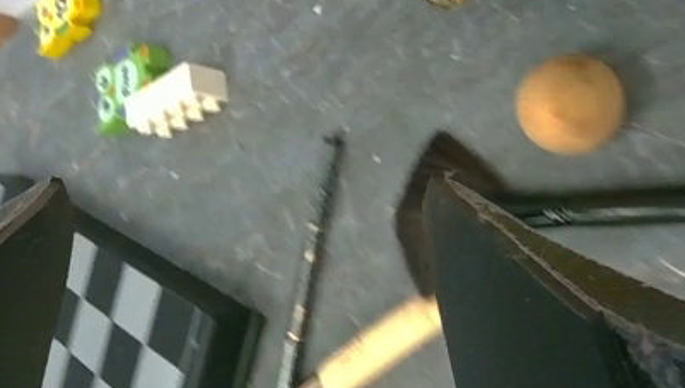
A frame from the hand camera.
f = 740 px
| dist the point at (263, 152) to the point at (395, 361) (centimetres) | 14 |
| the point at (339, 101) to the point at (477, 214) straight line (centimetres) | 28 |
| farther target (the point at (465, 354), the point at (263, 152)) | point at (263, 152) |
| nearest to cam (the point at (559, 48)|the point at (339, 101)) | point at (559, 48) |
